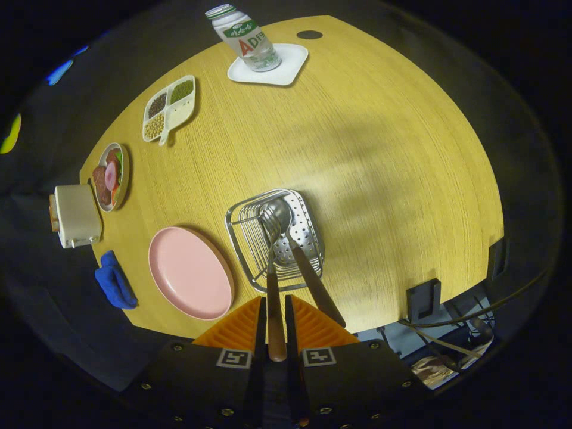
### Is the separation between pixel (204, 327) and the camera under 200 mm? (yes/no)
no

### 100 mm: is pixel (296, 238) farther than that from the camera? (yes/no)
yes

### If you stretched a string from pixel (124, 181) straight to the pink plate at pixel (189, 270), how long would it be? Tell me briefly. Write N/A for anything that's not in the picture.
Roughly 285 mm in a straight line.

